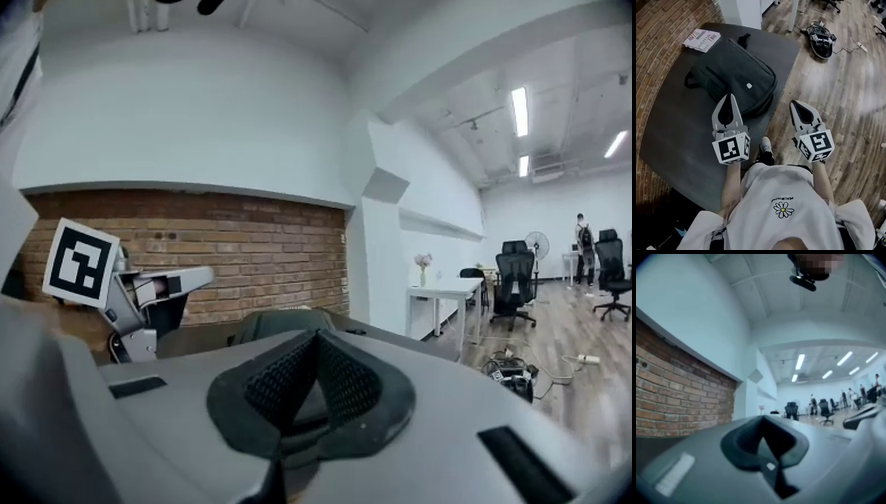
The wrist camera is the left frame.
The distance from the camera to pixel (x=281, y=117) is 89 centimeters.
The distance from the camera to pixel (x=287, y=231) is 101 centimeters.
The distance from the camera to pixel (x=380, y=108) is 98 centimeters.
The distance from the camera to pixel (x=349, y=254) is 120 centimeters.
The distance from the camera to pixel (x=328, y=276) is 114 centimeters.
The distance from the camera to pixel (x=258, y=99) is 81 centimeters.
